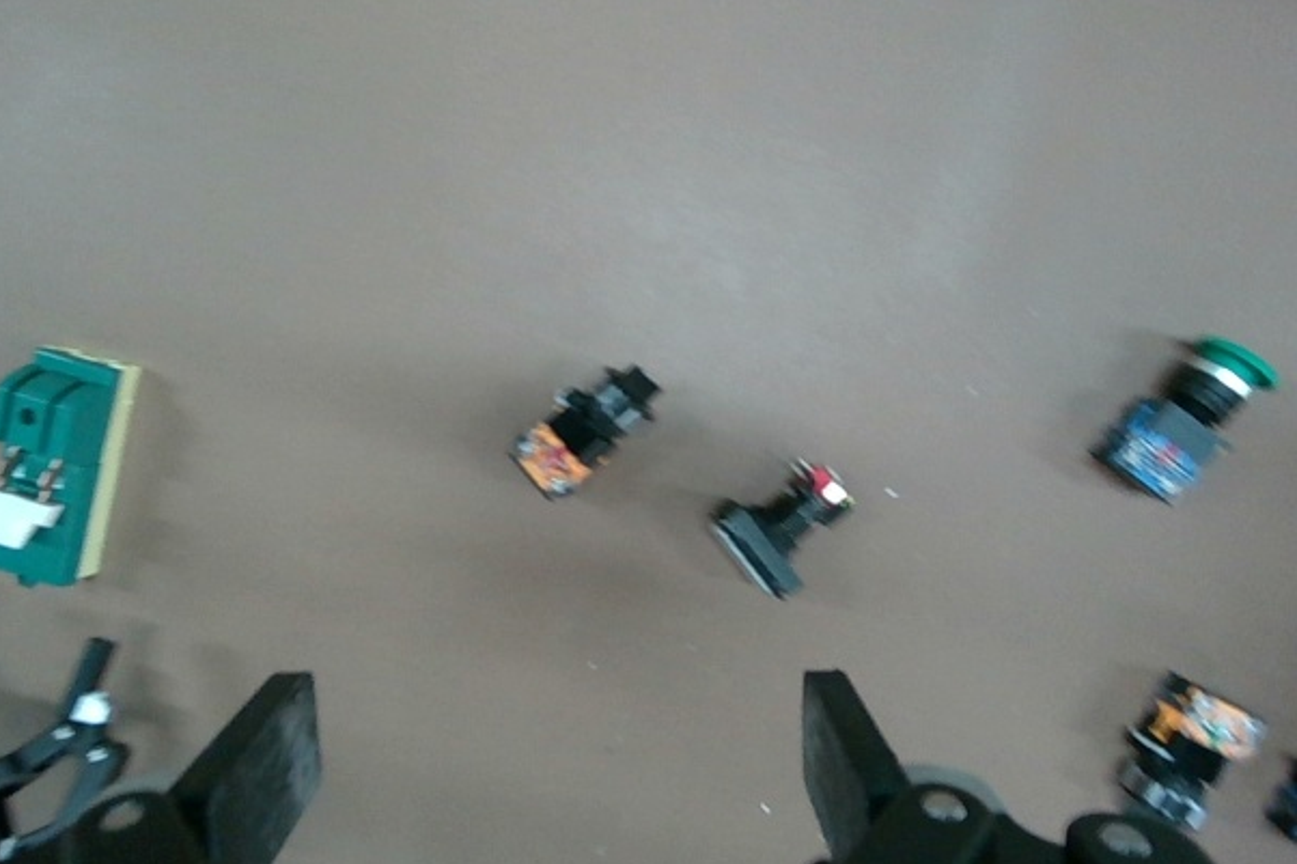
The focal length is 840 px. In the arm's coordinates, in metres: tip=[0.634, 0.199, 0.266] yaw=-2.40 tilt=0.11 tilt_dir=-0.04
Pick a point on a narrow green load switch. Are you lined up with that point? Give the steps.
Narrow green load switch: pixel (59, 410)
Going straight down, the gripper lands at: (629, 490)
Offset right in the image: about -0.278 m
Offset up in the image: about 0.047 m
Image right, in the arm's axes = (cos(yaw), sin(yaw)) = (cos(-2.40), sin(-2.40)) = (-0.737, -0.675)
Image up, in the arm's axes = (-sin(yaw), cos(yaw)) = (0.675, -0.737)
Move = offset right * image right + offset up * image up = -0.278 * (-0.737, -0.675) + 0.047 * (0.675, -0.737) = (0.237, 0.153) m
New position = tip + move = (0.634, 0.199) + (0.237, 0.153) = (0.871, 0.352) m
Length of the move = sqrt(0.237^2 + 0.153^2) = 0.282 m
Lined up (within 0.02 m)? 0.282 >= 0.02, so no
